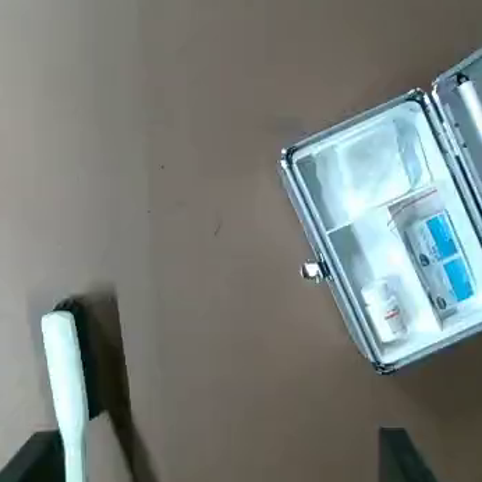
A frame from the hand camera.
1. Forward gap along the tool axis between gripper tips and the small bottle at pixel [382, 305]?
Something like 39.4cm.
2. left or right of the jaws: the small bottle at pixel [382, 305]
The answer is right.
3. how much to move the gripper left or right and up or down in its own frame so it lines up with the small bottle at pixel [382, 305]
The gripper should go 13.7cm right and 5.4cm down.
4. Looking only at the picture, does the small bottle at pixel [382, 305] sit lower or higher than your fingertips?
In the picture, the small bottle at pixel [382, 305] appears higher than the fingertips.
